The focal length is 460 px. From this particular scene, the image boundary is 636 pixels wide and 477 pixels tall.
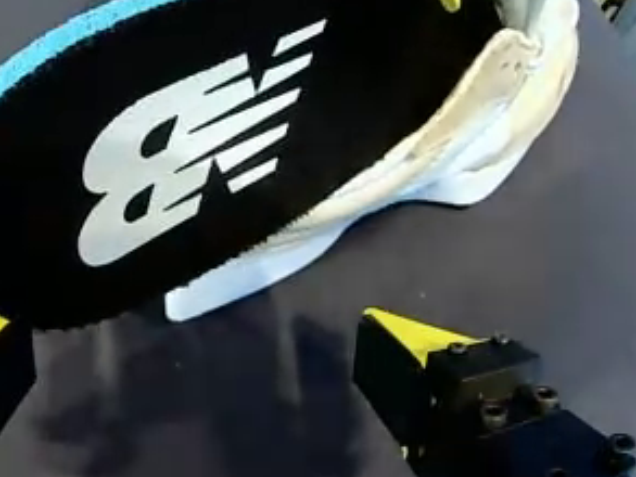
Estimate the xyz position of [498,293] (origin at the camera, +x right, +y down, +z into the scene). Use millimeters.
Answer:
(93, 31, 224)

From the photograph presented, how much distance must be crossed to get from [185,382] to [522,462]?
151 mm

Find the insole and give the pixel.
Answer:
[202, 144]

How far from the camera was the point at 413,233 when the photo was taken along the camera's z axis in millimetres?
221

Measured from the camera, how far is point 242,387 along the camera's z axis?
184 mm

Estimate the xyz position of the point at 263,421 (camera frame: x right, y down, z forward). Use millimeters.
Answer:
(-18, 78, 183)

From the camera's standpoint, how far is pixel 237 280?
19.0 cm

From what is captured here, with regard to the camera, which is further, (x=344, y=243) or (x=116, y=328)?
(x=344, y=243)

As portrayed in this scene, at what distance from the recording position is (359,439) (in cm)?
19.0

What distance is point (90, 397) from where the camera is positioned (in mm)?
167

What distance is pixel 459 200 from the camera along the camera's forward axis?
8.88 inches

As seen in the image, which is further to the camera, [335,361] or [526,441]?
[335,361]

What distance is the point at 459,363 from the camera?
78mm

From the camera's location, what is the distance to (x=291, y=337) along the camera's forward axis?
0.639 ft

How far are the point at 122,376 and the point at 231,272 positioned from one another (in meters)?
0.06

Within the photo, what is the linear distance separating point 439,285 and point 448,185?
0.155 feet

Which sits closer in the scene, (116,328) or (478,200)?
(116,328)

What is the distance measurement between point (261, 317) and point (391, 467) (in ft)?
0.31
